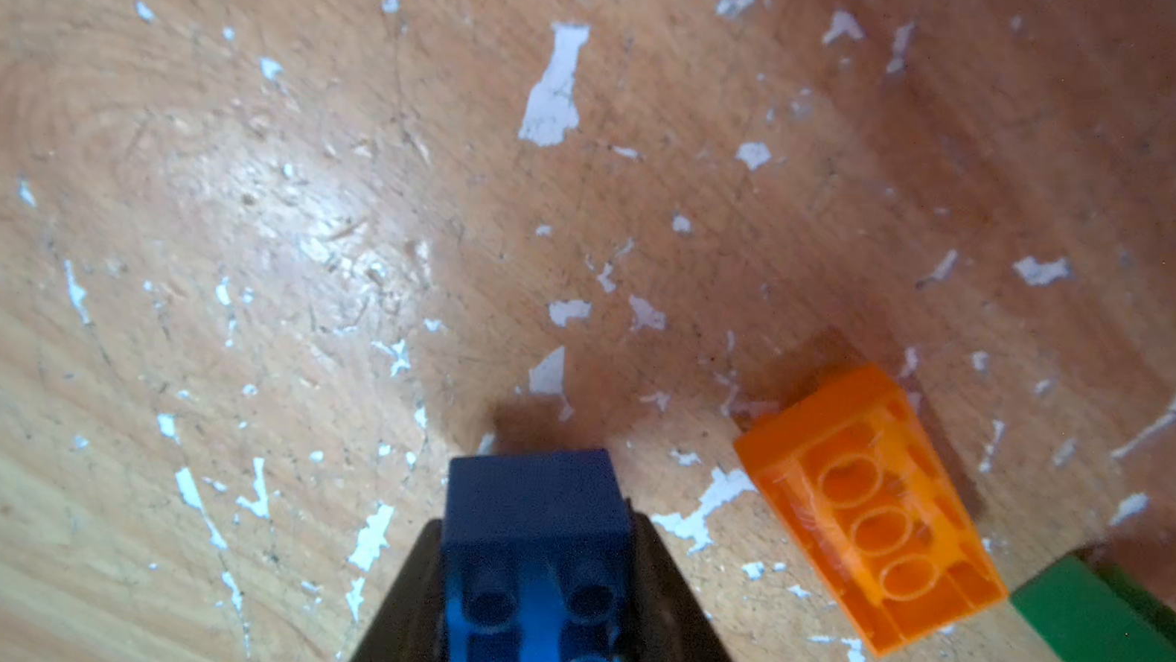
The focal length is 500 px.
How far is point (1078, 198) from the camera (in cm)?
9.6
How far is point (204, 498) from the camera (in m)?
0.116
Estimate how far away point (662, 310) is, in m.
0.102
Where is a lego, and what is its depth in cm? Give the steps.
Position in the image: (842, 463)
Edge pixels: (804, 549), (946, 474)
Apparent size = √((946 - 804)² + (549 - 474)²) = 161 px
Real size ≈ 3.2 cm
Distance from the camera = focal length × real size / apparent size = 500 × 3.2 / 161 = 9.9 cm
